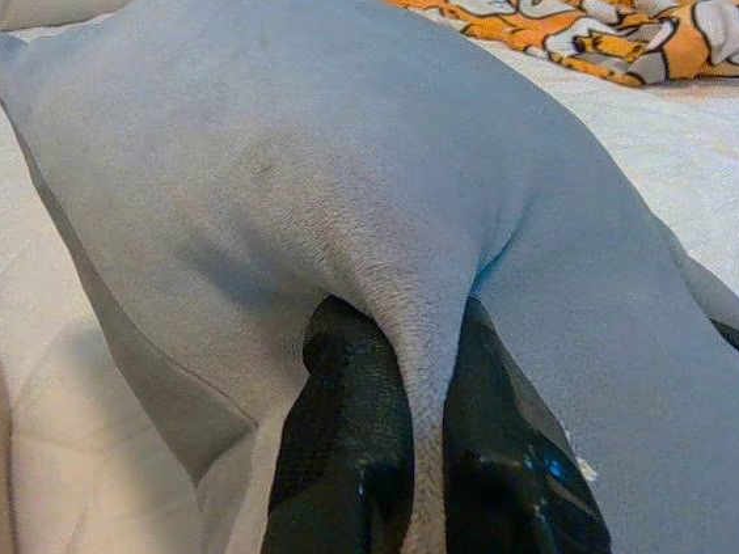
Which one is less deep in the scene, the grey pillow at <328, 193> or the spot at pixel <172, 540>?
The grey pillow at <328, 193>.
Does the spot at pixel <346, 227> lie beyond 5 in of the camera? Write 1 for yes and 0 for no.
0
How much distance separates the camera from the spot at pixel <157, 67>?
15.2 cm.
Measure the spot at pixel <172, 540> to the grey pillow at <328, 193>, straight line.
29.6 cm.
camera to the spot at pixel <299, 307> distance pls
10.0 cm.
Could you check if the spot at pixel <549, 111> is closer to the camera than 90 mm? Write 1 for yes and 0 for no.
0
